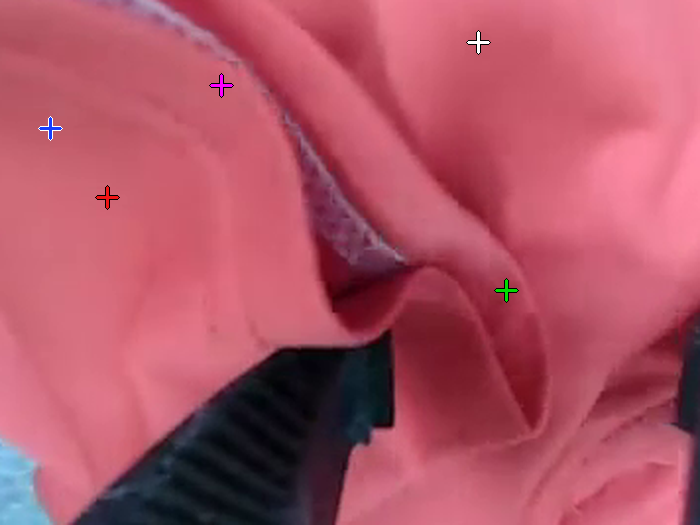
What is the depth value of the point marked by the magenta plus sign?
around 0.124 m

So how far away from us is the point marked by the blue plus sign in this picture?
around 0.136 m

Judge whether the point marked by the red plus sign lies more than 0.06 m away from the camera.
yes

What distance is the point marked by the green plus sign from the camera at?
around 0.133 m

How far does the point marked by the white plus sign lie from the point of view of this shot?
around 0.117 m

